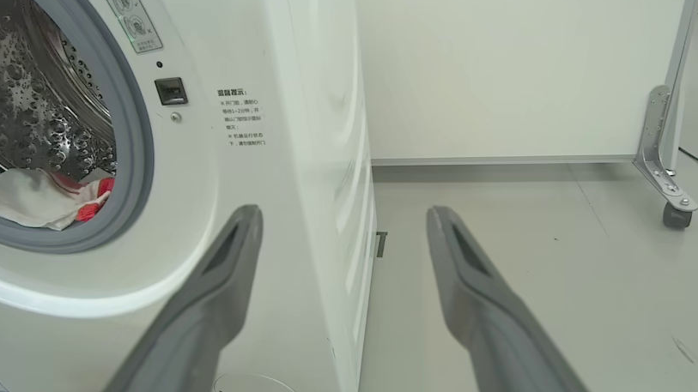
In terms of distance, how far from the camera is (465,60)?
879mm

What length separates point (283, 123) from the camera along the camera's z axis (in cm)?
31.1

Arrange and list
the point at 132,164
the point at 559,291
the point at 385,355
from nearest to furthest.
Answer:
1. the point at 132,164
2. the point at 385,355
3. the point at 559,291

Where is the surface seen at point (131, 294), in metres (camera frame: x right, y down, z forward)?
(-0.243, 0.109, 0.446)

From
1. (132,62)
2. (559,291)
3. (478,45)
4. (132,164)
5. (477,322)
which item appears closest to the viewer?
(477,322)

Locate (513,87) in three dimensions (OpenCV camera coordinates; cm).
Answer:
(33.9, -22.7, 89.7)

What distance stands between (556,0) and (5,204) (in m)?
0.94

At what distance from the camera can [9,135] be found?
2.012 ft

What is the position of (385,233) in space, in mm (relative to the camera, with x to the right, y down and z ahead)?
(73, 80, 913)

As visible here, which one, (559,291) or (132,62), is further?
(559,291)

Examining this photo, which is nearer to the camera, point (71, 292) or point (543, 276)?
point (71, 292)

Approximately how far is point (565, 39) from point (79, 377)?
3.299 feet

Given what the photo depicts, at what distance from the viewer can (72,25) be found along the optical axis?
304 millimetres

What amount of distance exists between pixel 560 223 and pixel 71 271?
87.0 cm

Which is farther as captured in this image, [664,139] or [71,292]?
[664,139]

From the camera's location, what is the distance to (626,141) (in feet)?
3.06

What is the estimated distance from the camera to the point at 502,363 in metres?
0.07

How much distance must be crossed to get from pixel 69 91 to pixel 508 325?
0.87m

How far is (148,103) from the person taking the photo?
33.4 cm

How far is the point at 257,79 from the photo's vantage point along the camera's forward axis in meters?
0.30

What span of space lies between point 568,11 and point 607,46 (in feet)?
0.36

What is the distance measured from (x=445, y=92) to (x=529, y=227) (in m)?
0.34

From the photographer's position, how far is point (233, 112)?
1.017ft
